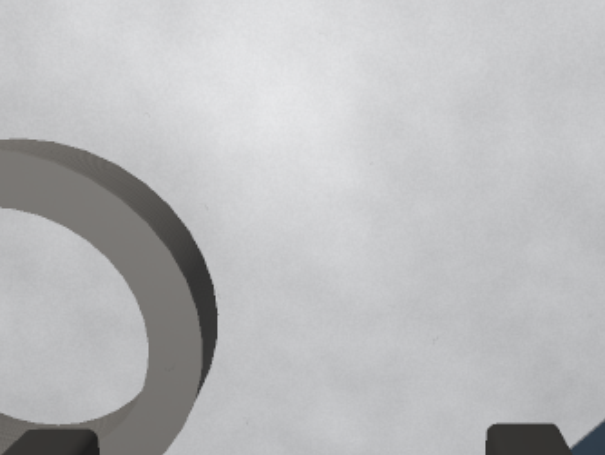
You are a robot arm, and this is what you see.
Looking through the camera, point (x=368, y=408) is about 238 mm away.
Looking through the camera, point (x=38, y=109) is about 224 mm away.
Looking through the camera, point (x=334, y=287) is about 229 mm away.
